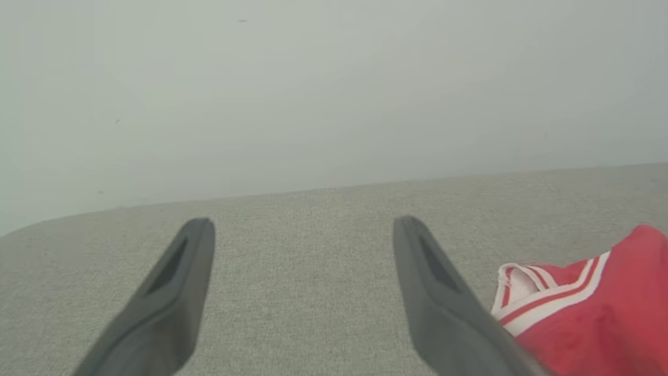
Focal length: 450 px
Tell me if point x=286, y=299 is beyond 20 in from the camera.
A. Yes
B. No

B

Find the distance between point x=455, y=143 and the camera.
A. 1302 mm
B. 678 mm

B

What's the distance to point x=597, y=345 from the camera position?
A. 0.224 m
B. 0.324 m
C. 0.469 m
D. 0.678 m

A

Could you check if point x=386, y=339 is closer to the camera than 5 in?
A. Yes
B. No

B

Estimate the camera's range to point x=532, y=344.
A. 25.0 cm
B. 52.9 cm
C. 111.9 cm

A

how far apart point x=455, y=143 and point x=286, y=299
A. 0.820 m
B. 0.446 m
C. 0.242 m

B

